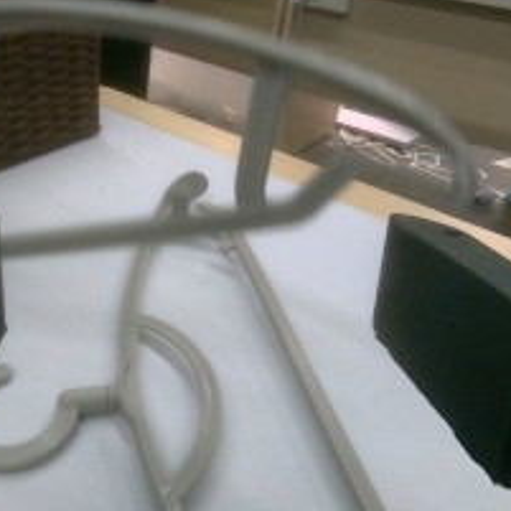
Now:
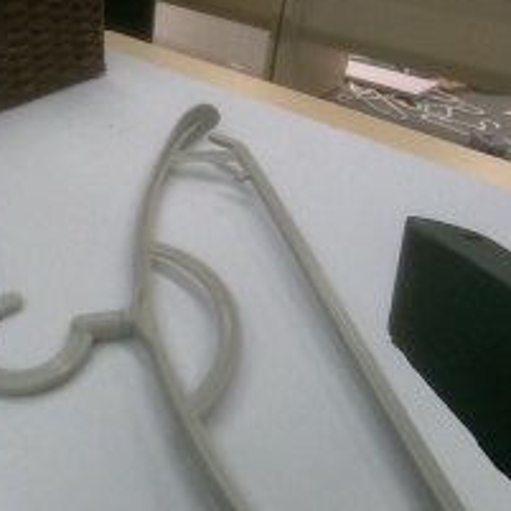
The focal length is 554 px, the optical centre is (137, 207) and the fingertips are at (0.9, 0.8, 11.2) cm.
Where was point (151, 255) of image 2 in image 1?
[137, 326]
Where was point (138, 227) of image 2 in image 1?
[126, 297]
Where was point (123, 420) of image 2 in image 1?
[105, 501]
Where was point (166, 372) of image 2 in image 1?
[147, 448]
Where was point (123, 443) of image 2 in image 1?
out of view
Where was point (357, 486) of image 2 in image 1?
out of view
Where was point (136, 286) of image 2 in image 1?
[122, 359]
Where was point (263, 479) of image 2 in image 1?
out of view
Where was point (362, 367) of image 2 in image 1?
[336, 448]
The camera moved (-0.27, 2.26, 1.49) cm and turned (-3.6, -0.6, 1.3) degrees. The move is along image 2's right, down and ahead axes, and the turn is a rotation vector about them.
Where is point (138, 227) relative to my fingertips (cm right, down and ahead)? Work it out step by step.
Same point in image 1: (126, 297)
Lens distortion: small
Corrected for the turn = (126, 297) rotated by (3.6, 0.6, -1.3) degrees = (134, 262)
Disparity in y = 262 - 227 = 35 px
Pixels from centre = 262 - 207 = 55 px
Depth = (focal length * move down - pixels from centre * move ahead) / disparity = (554 * 2.26 - 55 * 1.49) / 35 = (1252.04 - 81.95) / 35 = 1170.09 / 35 = 33.4 cm
Right of the camera = (x - centre x) * depth / focal length = (138 - 137) * 33.4 / 554 = 0.1 cm
Down from the camera = (y - centre y) * depth / focal length = (227 - 207) * 33.4 / 554 = 1.2 cm
From the fingertips = (right, down, depth) - fingertips = (0.1, 1.2, 33.4) - (0.9, 0.8, 11.2) = (-0.8, 0.4, 22.2) cm
Would the fingertips close on that exact spot? no
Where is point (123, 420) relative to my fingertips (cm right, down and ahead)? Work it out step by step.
Same point in image 1: (105, 501)
Lens distortion: small
Corrected for the turn = (105, 501) rotated by (3.6, 0.6, -1.3) degrees = (118, 458)
Disparity in y = 458 - 420 = 38 px
Pixels from centre = 458 - 207 = 251 px
Depth = (focal length * move down - pixels from centre * move ahead) / disparity = (554 * 2.26 - 251 * 1.49) / 38 = (1252.04 - 373.99) / 38 = 878.05 / 38 = 23.1 cm
Right of the camera = (x - centre x) * depth / focal length = (123 - 137) * 23.1 / 554 = -0.6 cm
Down from the camera = (y - centre y) * depth / focal length = (420 - 207) * 23.1 / 554 = 8.9 cm
From the fingertips = (right, down, depth) - fingertips = (-0.6, 8.9, 23.1) - (0.9, 0.8, 11.2) = (-1.5, 8.1, 11.9) cm
Would the fingertips close on that exact spot? no
